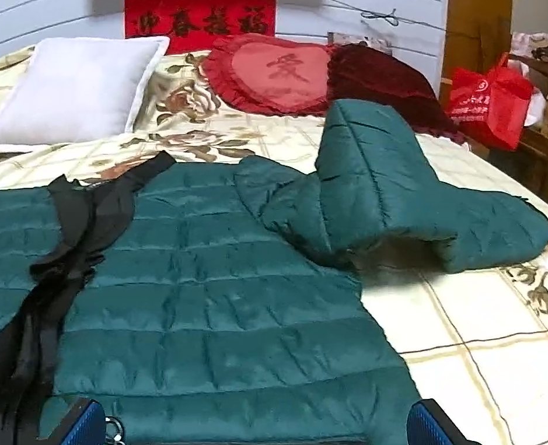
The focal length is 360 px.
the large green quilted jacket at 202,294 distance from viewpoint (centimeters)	23.0
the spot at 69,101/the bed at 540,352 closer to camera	bed at 540,352
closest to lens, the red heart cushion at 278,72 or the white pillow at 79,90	white pillow
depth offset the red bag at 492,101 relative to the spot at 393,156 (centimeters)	71.0
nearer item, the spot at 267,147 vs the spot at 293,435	spot at 293,435
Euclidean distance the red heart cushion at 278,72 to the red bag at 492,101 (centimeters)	69.9
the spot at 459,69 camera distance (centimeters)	119.2
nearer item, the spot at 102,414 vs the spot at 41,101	spot at 102,414
